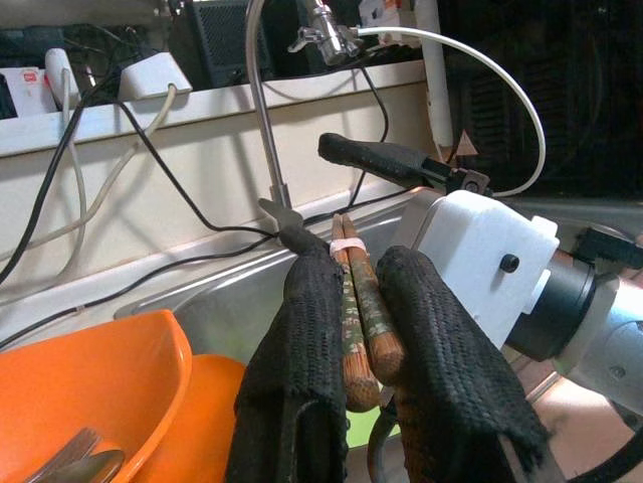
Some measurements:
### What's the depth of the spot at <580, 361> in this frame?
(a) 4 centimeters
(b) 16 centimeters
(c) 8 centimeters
b

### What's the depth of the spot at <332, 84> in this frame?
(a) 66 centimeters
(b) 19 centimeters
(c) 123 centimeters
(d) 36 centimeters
a

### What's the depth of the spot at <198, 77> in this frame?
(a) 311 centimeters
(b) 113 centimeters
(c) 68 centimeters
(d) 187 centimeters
c

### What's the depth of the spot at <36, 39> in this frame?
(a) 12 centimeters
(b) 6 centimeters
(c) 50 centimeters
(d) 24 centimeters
c

